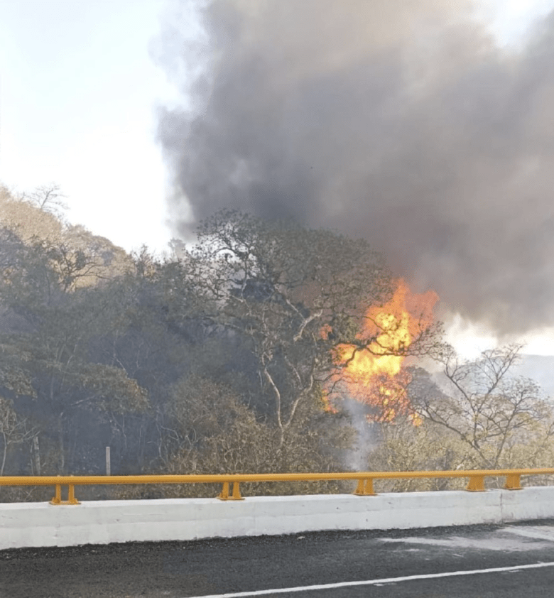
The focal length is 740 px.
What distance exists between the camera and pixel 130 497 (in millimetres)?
30359

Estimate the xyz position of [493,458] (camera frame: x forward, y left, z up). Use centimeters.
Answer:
(3719, -1087, -799)

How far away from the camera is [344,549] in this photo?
925 cm

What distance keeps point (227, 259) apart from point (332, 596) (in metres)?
35.4

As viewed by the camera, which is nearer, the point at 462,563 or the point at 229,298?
the point at 462,563

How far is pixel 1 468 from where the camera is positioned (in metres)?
34.3

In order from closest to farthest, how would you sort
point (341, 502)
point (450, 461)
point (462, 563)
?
point (462, 563), point (341, 502), point (450, 461)

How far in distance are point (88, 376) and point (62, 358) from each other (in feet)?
9.63

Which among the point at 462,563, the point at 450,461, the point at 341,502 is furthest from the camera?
the point at 450,461

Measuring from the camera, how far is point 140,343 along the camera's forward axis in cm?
4150

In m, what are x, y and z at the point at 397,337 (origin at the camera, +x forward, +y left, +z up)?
(40.69, -6.60, -2.12)

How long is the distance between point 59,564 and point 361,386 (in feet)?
116

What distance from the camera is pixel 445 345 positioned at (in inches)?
1610

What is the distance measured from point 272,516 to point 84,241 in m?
52.5

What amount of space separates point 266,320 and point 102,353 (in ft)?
31.5

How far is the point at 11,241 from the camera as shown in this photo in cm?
4519

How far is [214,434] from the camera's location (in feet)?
113

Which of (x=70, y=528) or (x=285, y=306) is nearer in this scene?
(x=70, y=528)

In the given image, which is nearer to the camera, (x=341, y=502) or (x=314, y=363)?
(x=341, y=502)

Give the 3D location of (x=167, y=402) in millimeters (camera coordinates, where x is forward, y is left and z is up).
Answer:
(38000, 5583, -5292)

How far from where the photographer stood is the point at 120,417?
129 ft

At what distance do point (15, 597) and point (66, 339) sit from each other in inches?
1324

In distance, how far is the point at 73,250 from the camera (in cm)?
5412
